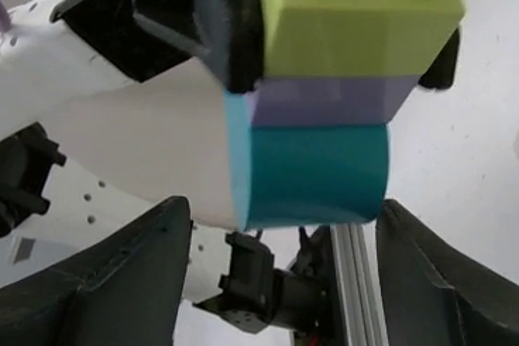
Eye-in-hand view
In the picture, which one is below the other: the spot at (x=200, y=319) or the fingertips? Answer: The spot at (x=200, y=319)
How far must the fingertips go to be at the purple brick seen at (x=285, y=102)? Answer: Roughly 48 millimeters
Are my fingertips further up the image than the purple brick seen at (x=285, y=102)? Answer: No
